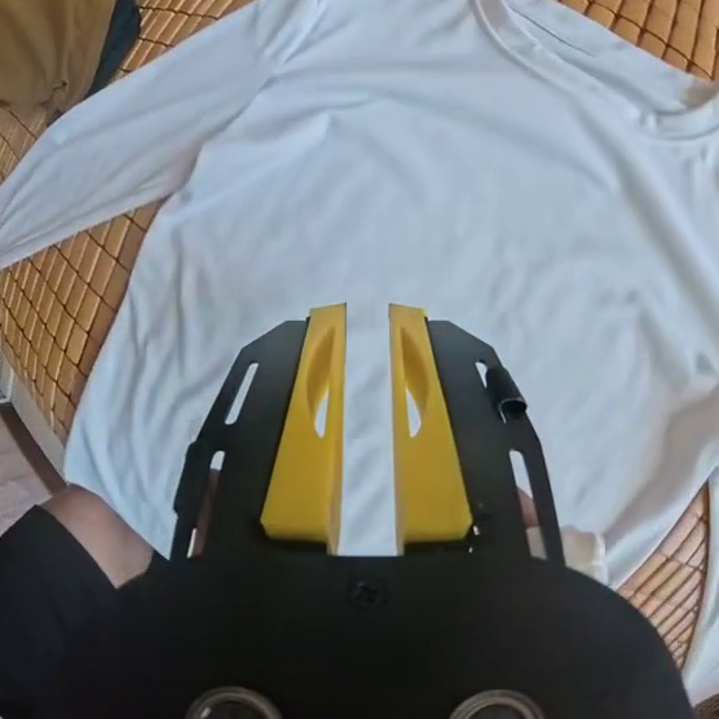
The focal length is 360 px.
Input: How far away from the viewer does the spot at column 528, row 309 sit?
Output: 7.8 in.
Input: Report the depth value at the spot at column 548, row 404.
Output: 8.0 in.
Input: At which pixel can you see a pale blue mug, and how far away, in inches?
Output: I can't find the pale blue mug in this picture.
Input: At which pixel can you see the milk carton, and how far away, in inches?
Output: I'd need a view that shows the milk carton, and this one doesn't.
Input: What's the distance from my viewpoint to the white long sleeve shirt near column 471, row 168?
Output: 7.6 in.
